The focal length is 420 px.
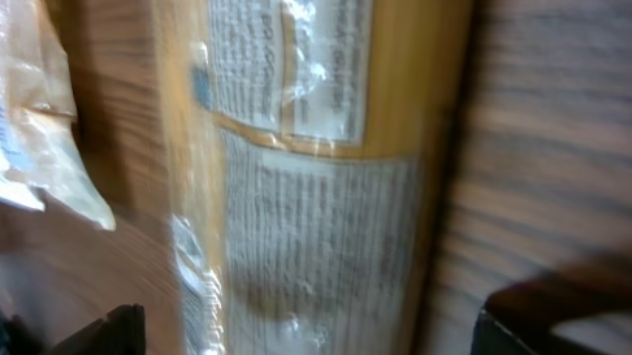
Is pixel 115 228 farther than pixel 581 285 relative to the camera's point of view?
Yes

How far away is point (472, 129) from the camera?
87 millimetres

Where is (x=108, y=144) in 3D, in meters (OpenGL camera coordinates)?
(-0.103, 0.016, -0.208)

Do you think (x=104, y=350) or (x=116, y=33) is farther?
(x=116, y=33)

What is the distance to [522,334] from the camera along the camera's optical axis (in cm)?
7.7

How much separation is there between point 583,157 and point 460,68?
0.027 m

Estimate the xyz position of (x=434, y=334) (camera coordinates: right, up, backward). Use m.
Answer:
(0.030, -0.040, -0.107)

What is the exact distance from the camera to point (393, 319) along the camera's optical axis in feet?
0.307

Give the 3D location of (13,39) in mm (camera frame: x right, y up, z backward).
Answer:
(-137, 62, -186)

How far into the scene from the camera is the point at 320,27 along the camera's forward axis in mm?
68

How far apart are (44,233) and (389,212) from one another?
0.351 meters

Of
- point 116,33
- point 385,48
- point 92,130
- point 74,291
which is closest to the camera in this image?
point 385,48

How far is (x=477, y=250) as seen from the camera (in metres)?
0.093

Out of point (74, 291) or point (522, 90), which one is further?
point (74, 291)

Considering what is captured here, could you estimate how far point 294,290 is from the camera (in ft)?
0.302

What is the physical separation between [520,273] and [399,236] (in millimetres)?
28

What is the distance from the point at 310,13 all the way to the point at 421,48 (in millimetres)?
19

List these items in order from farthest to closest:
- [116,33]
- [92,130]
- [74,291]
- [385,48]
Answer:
[74,291] > [92,130] > [116,33] > [385,48]

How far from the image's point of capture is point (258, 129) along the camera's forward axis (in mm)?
82

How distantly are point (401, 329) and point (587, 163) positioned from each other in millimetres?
52

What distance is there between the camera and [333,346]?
9.3cm

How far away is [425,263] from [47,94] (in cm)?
17.9

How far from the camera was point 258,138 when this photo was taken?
8.2cm
